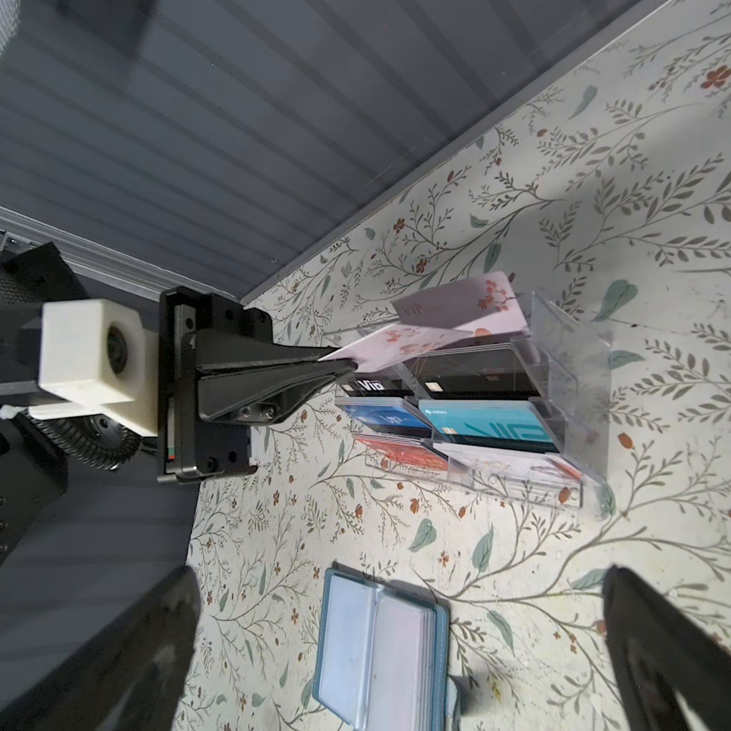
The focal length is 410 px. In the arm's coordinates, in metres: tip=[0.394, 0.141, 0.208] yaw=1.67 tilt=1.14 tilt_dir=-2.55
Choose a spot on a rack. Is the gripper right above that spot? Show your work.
Rack: pixel (568, 379)
Where the gripper would land: (661, 577)
Gap right in the image ≈ -0.006 m
Gap up in the image ≈ 0.092 m
Image right, in the arm's axes = (cos(yaw), sin(yaw)) = (cos(1.67), sin(1.67)) = (-0.099, 0.995)
Image up, in the arm's axes = (-sin(yaw), cos(yaw)) = (-0.995, -0.099)
Move = gap right × image right + gap up × image up = -0.006 × (-0.099, 0.995) + 0.092 × (-0.995, -0.099) = (-0.091, -0.015) m
Target = tip + move = (0.394, 0.141) + (-0.091, -0.015) = (0.303, 0.126) m
Length of the move = √((-0.091)² + (-0.015)²) = 0.092 m
Lined up (within 0.02 m)? 0.092 ≥ 0.02, so no
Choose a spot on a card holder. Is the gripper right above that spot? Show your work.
Card holder: pixel (377, 646)
Where the gripper would land: (661, 577)
Gap right in the image ≈ -0.219 m
Gap up in the image ≈ -0.047 m
Image right, in the arm's axes = (cos(yaw), sin(yaw)) = (cos(1.67), sin(1.67)) = (-0.099, 0.995)
Image up, in the arm's axes = (-sin(yaw), cos(yaw)) = (-0.995, -0.099)
Move = gap right × image right + gap up × image up = -0.219 × (-0.099, 0.995) + (-0.047) × (-0.995, -0.099) = (0.068, -0.213) m
Target = tip + move = (0.394, 0.141) + (0.068, -0.213) = (0.462, -0.072) m
Length of the move = √(0.068² + (-0.213)²) = 0.224 m
Lined up (within 0.02 m)? 0.224 ≥ 0.02, so no
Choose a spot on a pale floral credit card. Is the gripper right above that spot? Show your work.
Pale floral credit card: pixel (401, 345)
Where the gripper would land: (661, 577)
Gap right in the image ≈ -0.063 m
Gap up in the image ≈ 0.107 m
Image right, in the arm's axes = (cos(yaw), sin(yaw)) = (cos(1.67), sin(1.67)) = (-0.099, 0.995)
Image up, in the arm's axes = (-sin(yaw), cos(yaw)) = (-0.995, -0.099)
Move = gap right × image right + gap up × image up = -0.063 × (-0.099, 0.995) + 0.107 × (-0.995, -0.099) = (-0.100, -0.073) m
Target = tip + move = (0.394, 0.141) + (-0.100, -0.073) = (0.294, 0.068) m
Length of the move = √((-0.100)² + (-0.073)²) = 0.124 m
Lined up (within 0.02 m)? 0.124 ≥ 0.02, so no
